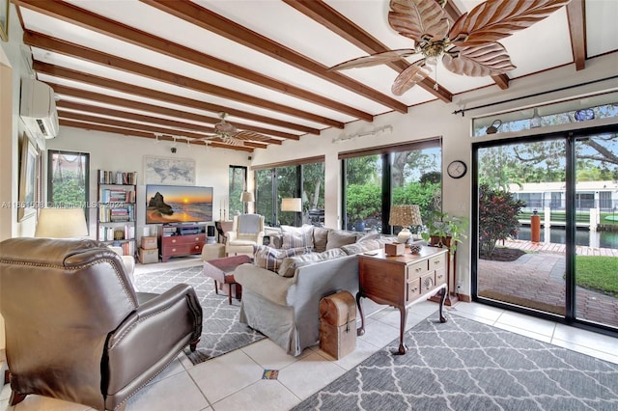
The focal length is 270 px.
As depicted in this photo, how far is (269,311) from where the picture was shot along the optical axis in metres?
2.47

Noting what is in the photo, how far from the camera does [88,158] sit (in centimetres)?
528

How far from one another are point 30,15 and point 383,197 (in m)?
4.34

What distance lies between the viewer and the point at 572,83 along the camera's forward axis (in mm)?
2742

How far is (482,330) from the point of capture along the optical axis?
8.99 ft

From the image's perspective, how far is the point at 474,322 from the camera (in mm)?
2918

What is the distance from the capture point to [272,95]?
3.67m

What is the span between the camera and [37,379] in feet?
5.17

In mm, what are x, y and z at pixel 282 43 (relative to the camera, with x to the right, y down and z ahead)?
(-238, -1448, 2408)

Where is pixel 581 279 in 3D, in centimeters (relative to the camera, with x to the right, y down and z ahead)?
(288, 78, 284)

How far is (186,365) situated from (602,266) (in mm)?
4086

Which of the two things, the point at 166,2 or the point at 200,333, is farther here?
the point at 200,333

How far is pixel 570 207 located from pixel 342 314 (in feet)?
8.99

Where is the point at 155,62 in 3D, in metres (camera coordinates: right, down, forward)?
(-1.56, -1.46, 2.74)

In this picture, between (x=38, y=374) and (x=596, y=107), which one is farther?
(x=596, y=107)

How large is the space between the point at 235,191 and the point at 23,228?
505 centimetres

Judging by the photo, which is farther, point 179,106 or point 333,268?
point 179,106

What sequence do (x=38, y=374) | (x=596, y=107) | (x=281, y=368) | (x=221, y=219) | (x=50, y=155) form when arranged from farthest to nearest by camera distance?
(x=221, y=219) → (x=50, y=155) → (x=596, y=107) → (x=281, y=368) → (x=38, y=374)

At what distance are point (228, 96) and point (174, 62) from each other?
79cm

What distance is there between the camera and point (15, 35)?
1.99 meters

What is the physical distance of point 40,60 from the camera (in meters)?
2.72

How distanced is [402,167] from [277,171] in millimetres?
3364

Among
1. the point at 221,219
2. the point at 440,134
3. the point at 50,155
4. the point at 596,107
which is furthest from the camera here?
the point at 221,219
